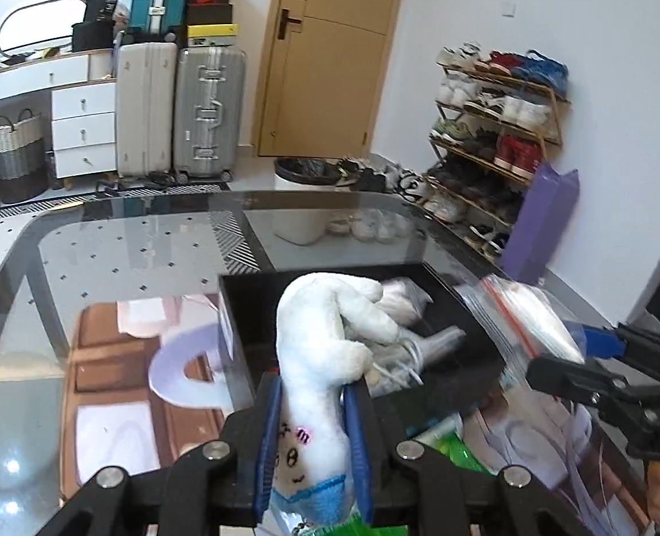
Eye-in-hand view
Input: What's the depth to the wooden door at pixel (x=329, y=30)? (in m) Answer in JSON.
Output: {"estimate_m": 1.99}
Input: Which lies at the greater depth: the surface at (x=411, y=450) or the shoe rack at pixel (x=495, y=134)? Answer in JSON.
Output: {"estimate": "shoe rack at pixel (x=495, y=134)"}
Input: From the camera, how far is the surface at (x=527, y=315)? (in m) Answer in JSON.
Output: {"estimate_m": 0.15}
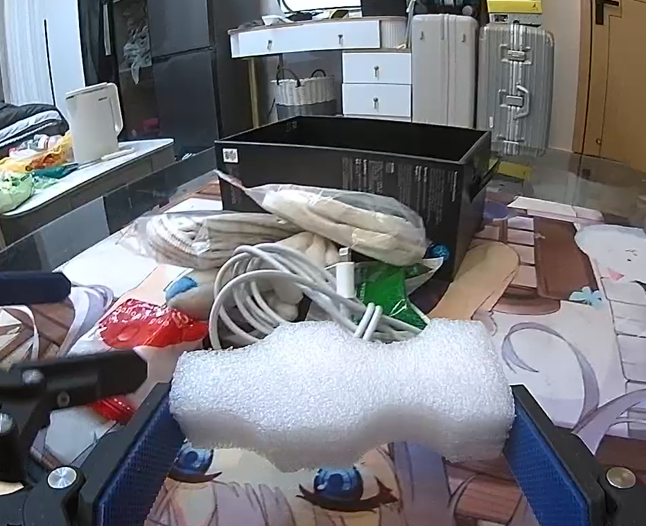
Input: What's the depth to the kettle at pixel (x=95, y=119)? (in m) Answer in JSON.
Output: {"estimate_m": 1.04}
Input: Which lies at the greater depth: the surface at (x=161, y=116) or the white foam block at pixel (x=341, y=393)? Answer in JSON.
Output: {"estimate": "surface at (x=161, y=116)"}
Input: From the camera, how far is the surface at (x=303, y=306)? (in m) Answer in JSON.
Output: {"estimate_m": 0.19}
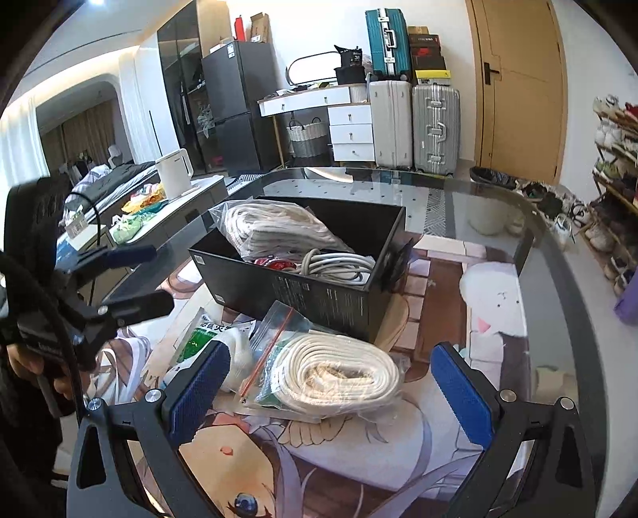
Input: What's the depth to the surface at (x=304, y=354)? (in m) Answer in JSON.
Output: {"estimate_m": 0.15}
Input: Which lies at the greater depth: the surface at (x=288, y=173) or the surface at (x=416, y=265)? Answer in JSON.
Output: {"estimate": "surface at (x=288, y=173)"}
Input: From the camera, how far is the surface at (x=329, y=238)? (in m) Answer in JSON.
Output: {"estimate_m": 0.19}
